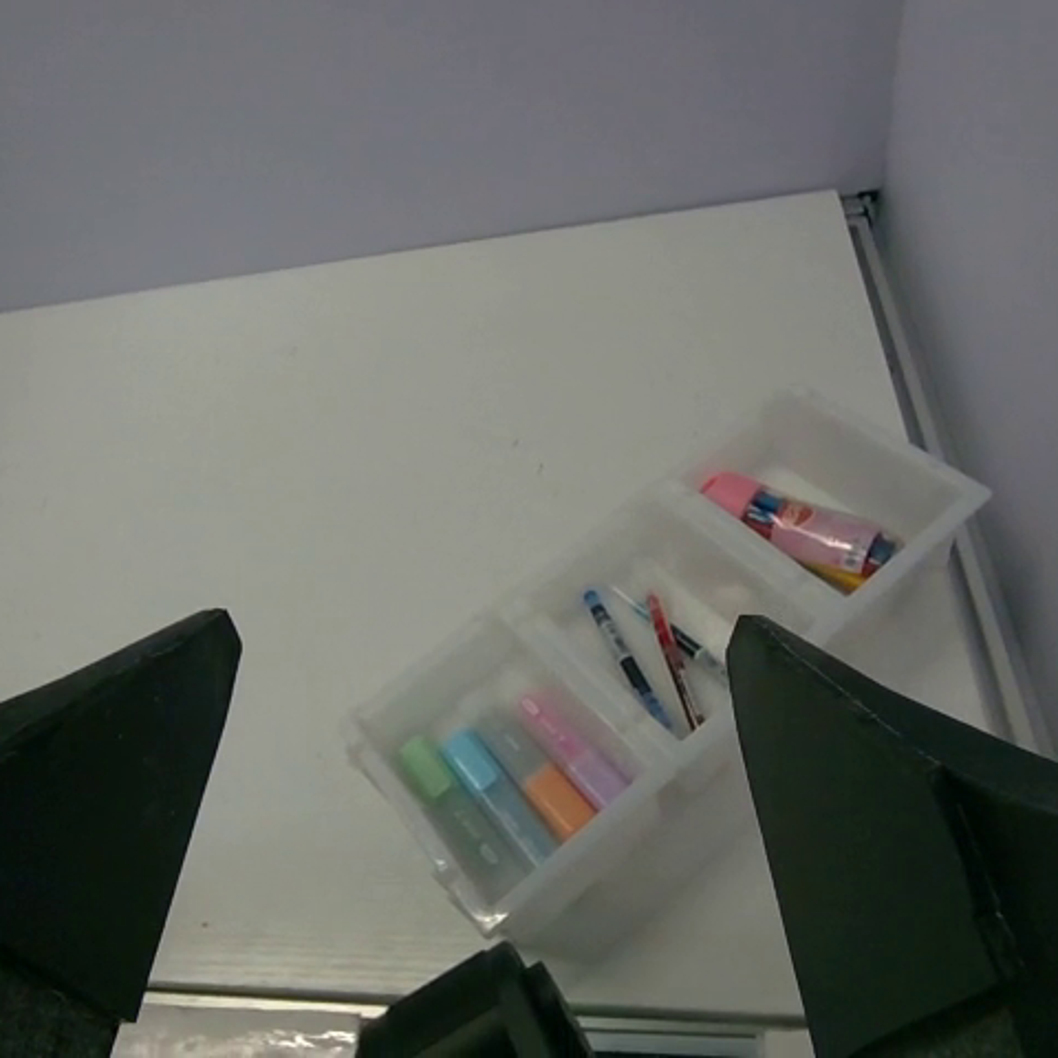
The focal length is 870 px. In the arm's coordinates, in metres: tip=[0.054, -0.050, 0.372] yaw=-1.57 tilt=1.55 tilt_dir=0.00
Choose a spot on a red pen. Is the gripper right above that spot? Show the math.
Red pen: at (655, 605)
Where the gripper would land: (671, 1010)
Error right in the picture ≈ 0.016 m
Error up in the picture ≈ 0.228 m
Picture right, in the arm's axes = (cos(yaw), sin(yaw)) = (cos(-1.57), sin(-1.57)) = (0.001, -1.000)
Picture up, in the arm's axes = (-sin(yaw), cos(yaw)) = (1.000, 0.001)
Move = error right × picture right + error up × picture up = 0.016 × (0.001, -1.000) + 0.228 × (1.000, 0.001) = (0.228, -0.016) m
Target = tip + move = (0.054, -0.050) + (0.228, -0.016) = (0.282, -0.066) m
Distance to move = √(0.228² + (-0.016)²) = 0.229 m
Lined up (within 0.02 m)? 0.229 ≥ 0.02, so no
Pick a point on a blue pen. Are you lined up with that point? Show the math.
Blue pen: at (470, 759)
Where the gripper would land: (671, 1010)
Error right in the picture ≈ -0.104 m
Error up in the picture ≈ 0.136 m
Picture right, in the arm's axes = (cos(yaw), sin(yaw)) = (cos(-1.57), sin(-1.57)) = (0.001, -1.000)
Picture up, in the arm's axes = (-sin(yaw), cos(yaw)) = (1.000, 0.001)
Move = error right × picture right + error up × picture up = -0.104 × (0.001, -1.000) + 0.136 × (1.000, 0.001) = (0.136, 0.104) m
Target = tip + move = (0.054, -0.050) + (0.136, 0.104) = (0.190, 0.054) m
Distance to move = √(0.136² + 0.104²) = 0.171 m
Lined up (within 0.02 m)? 0.171 ≥ 0.02, so no
